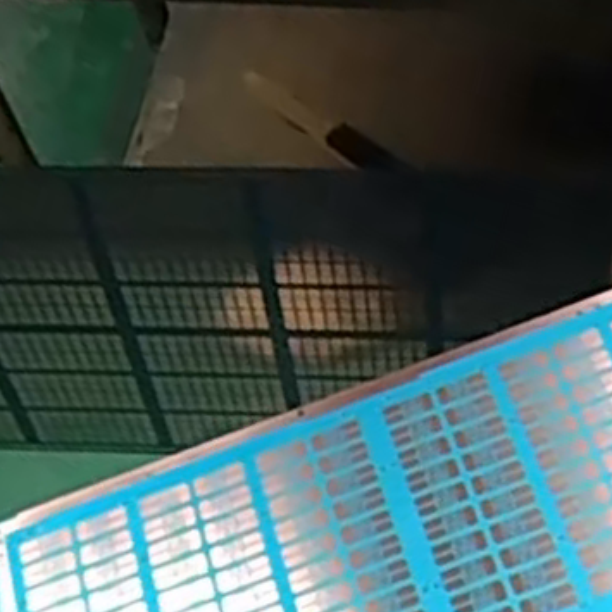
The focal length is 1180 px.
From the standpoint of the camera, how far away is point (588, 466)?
0.463m

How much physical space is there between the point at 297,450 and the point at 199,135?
56.6cm

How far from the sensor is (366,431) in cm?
49.1

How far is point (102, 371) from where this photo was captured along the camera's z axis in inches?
37.93

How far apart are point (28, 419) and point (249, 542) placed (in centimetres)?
58.6

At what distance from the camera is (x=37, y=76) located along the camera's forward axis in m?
1.345

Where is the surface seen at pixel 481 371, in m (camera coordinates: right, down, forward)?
(0.073, 0.027, 0.489)

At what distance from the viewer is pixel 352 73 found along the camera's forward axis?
3.336 ft

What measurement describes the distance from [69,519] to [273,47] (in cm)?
61.9

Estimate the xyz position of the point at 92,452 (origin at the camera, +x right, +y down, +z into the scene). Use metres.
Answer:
(-0.181, 0.125, 1.038)

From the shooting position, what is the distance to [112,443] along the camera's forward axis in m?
1.035

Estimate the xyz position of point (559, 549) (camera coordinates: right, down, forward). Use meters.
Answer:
(0.097, 0.093, 0.447)

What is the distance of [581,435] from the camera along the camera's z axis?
470 mm

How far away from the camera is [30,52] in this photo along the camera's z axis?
1.333 meters

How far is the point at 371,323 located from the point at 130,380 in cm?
21.4

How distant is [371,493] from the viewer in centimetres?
47.8

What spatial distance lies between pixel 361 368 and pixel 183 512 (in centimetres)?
44.0
